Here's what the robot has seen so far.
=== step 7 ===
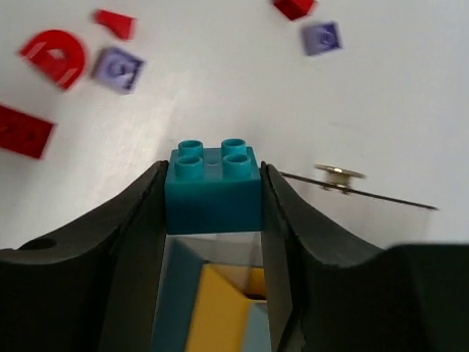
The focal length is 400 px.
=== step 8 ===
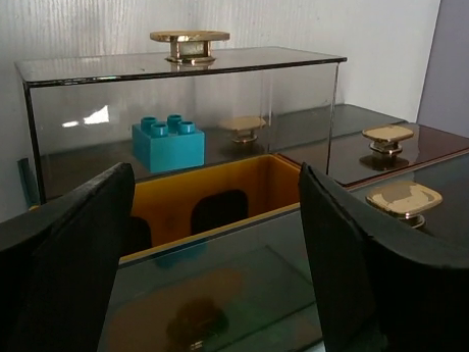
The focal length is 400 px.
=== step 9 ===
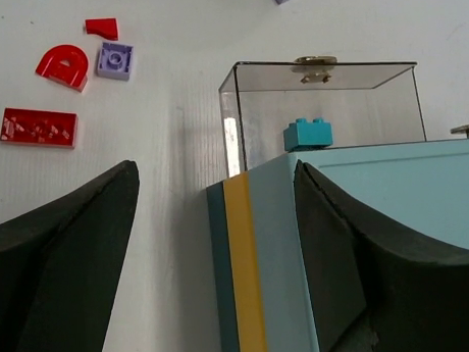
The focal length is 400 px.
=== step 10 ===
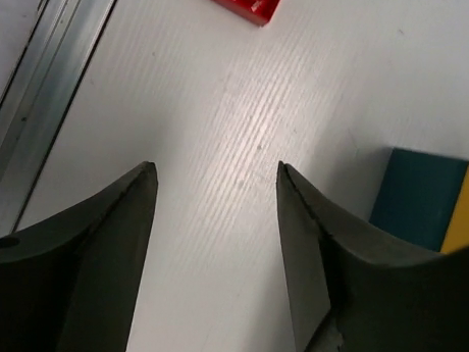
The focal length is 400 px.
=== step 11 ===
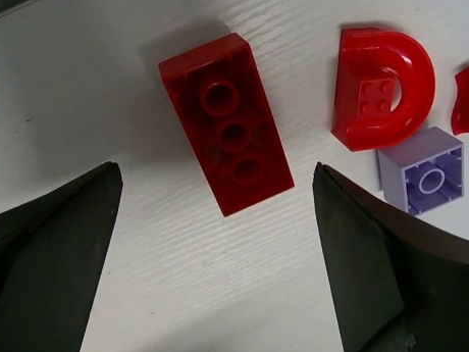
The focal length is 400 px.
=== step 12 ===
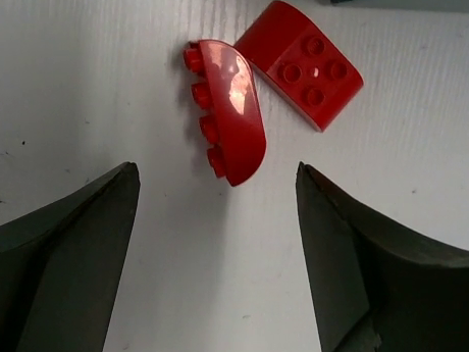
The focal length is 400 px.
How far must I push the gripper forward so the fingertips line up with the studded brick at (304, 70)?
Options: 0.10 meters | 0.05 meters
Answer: 0.05 meters
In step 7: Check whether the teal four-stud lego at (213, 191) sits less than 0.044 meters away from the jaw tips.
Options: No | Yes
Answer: Yes
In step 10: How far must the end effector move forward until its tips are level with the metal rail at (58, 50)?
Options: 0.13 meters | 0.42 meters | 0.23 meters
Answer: 0.13 meters
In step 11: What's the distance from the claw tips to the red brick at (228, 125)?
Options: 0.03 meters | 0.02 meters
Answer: 0.02 meters
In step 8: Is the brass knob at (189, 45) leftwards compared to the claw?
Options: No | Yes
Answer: Yes
